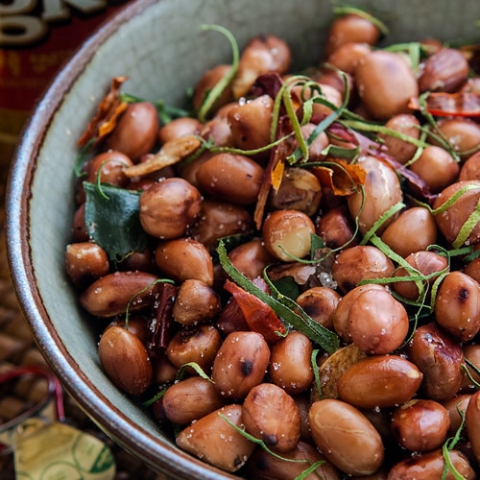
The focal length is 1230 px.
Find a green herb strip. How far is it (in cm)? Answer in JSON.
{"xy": [281, 306], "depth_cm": 22.7}
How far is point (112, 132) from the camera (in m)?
0.266
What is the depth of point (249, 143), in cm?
24.7
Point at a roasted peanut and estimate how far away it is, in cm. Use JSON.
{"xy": [379, 381], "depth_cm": 21.1}
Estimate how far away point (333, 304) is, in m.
0.227
